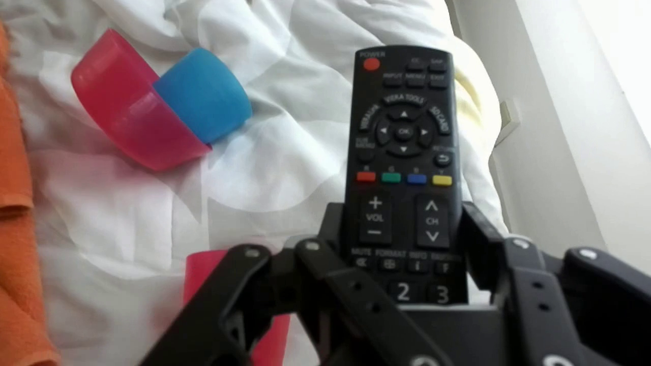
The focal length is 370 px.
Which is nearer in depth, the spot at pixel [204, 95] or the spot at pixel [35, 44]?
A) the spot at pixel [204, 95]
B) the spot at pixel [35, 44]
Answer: A)
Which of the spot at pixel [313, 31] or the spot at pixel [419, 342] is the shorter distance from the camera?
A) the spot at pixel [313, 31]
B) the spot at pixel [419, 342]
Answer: B)
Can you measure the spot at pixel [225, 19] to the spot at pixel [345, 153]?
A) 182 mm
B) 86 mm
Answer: A)
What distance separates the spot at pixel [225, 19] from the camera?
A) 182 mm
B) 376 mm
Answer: B)
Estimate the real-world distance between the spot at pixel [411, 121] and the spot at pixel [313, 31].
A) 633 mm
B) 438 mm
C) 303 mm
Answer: C)
